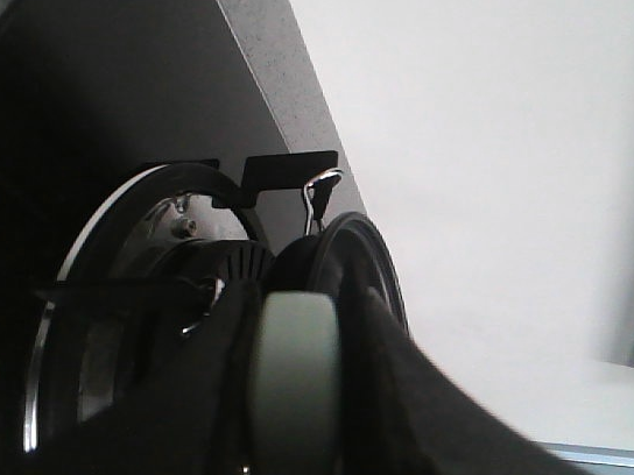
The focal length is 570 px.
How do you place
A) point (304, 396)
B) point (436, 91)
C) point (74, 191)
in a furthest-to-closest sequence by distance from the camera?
point (436, 91) → point (74, 191) → point (304, 396)

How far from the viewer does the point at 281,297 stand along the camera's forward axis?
0.361ft

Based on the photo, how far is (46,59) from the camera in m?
0.189

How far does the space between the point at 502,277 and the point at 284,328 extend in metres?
0.607

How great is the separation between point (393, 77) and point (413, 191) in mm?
149

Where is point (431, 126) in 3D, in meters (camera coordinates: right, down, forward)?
(0.097, -0.094, 0.479)

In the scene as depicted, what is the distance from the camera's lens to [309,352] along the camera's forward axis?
0.100 m

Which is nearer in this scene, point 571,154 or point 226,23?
point 226,23

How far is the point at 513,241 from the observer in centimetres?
60.1

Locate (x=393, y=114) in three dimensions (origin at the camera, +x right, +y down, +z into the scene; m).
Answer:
(0.064, -0.103, 0.476)

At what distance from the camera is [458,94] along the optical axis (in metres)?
0.445

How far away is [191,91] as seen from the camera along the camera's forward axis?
275 millimetres

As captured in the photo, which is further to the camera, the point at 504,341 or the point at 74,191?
the point at 504,341

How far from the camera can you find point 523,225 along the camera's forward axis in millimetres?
574

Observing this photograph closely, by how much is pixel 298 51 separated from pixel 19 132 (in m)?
0.277

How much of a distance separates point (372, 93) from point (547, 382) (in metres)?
0.632

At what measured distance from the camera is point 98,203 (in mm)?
213

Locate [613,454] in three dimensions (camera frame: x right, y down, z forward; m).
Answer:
(0.565, 0.412, 1.142)

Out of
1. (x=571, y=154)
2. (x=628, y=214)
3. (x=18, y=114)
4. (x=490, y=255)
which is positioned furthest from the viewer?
(x=490, y=255)

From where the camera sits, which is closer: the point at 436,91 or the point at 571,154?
the point at 436,91

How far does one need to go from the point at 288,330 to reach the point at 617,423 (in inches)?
42.01

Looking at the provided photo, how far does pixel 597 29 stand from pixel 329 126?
21.2 cm

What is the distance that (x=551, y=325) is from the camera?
2.437 feet
